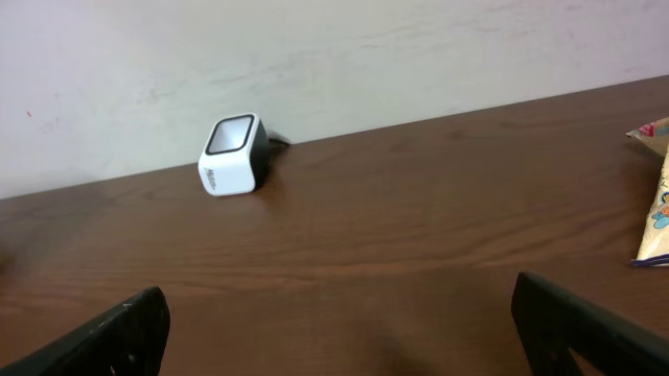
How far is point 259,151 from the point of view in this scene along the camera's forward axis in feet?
1.747

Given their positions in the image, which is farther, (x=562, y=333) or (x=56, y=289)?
(x=56, y=289)

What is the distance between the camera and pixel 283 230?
1.370 feet

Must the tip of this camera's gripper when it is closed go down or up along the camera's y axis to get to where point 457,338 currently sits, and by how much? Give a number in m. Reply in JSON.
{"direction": "down", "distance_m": 0.079}

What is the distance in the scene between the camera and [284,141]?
638 millimetres

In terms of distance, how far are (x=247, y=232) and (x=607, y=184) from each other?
40.9 cm

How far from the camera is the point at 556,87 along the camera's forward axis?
21.33 inches

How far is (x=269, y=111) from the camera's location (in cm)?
60.6

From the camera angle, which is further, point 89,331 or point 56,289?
point 56,289

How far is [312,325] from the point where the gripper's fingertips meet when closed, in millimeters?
217

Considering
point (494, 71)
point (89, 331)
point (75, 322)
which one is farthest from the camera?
point (494, 71)

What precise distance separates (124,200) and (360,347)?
0.532m

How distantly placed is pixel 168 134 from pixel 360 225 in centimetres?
45.8

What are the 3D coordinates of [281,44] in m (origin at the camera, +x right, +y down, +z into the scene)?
(-0.080, -0.228, 0.541)

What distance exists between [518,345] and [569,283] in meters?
0.233

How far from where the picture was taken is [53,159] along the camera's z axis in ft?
2.358

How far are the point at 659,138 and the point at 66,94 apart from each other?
2.902 ft

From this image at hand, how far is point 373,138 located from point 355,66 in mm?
121

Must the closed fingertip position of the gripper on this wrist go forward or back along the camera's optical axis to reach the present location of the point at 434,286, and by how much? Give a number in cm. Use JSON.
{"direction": "forward", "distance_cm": 20.2}

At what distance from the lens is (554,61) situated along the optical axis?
0.520 meters

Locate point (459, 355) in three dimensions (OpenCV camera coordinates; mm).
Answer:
(92, 121, 241)

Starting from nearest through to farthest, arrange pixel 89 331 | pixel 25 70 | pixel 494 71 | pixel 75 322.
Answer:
pixel 89 331, pixel 75 322, pixel 494 71, pixel 25 70

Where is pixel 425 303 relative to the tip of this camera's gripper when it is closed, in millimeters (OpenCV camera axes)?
(80, 64, 190)

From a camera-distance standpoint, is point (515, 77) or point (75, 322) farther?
point (515, 77)

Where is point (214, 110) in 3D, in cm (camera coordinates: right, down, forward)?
(-21.2, -13.9, 61.5)

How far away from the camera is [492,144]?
47.1 centimetres

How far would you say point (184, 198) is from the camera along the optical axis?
553mm
